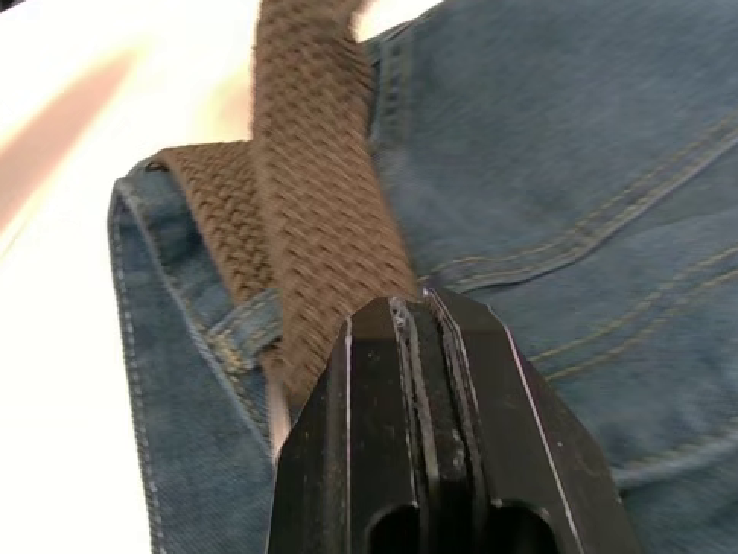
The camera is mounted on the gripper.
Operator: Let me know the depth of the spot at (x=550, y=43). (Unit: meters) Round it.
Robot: Approximately 0.17 m.
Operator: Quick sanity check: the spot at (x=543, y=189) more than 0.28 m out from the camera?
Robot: No.
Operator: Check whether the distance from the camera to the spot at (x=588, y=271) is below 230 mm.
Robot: Yes.
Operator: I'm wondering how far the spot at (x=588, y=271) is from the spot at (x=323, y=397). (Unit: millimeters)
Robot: Approximately 76 mm.
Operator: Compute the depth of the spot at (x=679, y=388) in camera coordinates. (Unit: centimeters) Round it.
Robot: Approximately 10 cm.
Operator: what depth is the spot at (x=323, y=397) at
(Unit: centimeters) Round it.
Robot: Approximately 7 cm.
